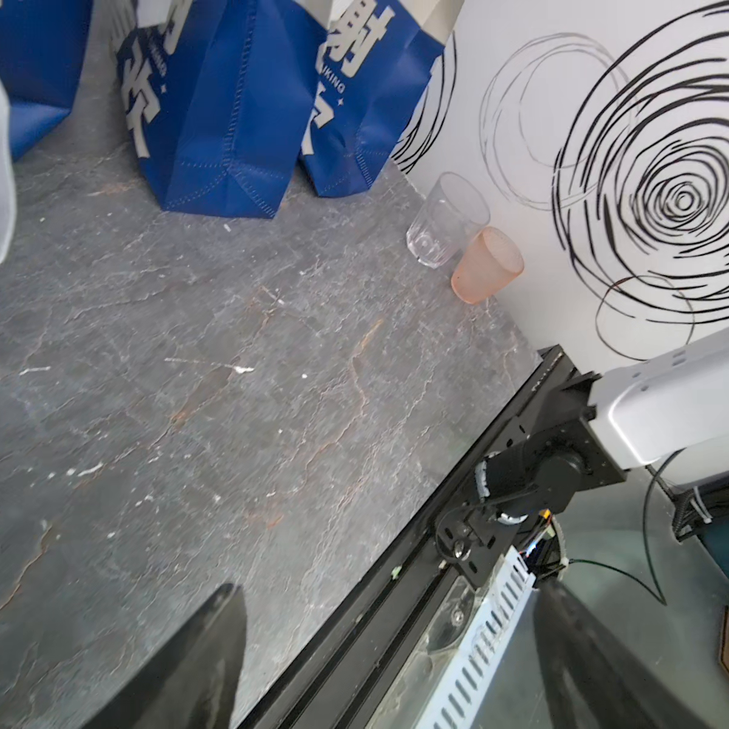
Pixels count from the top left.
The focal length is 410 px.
[request] I'd like the distance from the camera to the bag @ (216, 123). Give it in mm.
[reply] 334
[request] what in-plane offset gets the end effector aligned with the bag @ (216, 123) in the wrist cam view
Give it in mm. Use signs: + is right and up.
[reply] [-141, +106]
